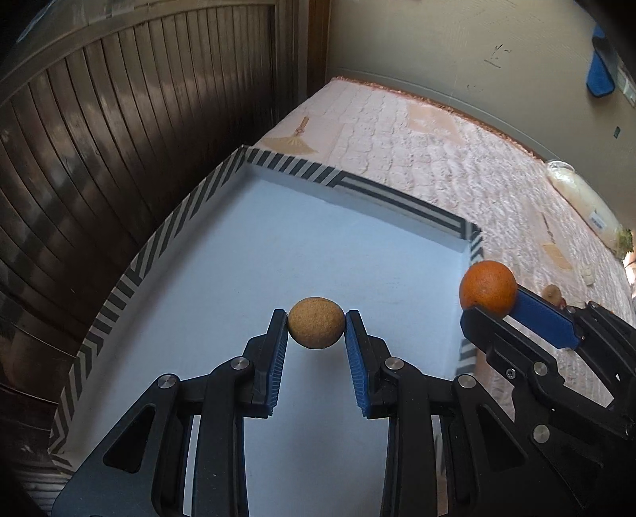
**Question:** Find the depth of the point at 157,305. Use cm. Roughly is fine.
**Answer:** Approx. 15 centimeters.

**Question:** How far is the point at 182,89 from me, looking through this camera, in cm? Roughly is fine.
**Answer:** Approx. 23 centimeters.

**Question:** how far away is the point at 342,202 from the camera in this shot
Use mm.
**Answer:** Approx. 211 millimeters.

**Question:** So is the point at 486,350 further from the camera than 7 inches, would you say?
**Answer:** No.

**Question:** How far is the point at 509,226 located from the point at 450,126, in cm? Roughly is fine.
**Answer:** Approx. 24 centimeters.

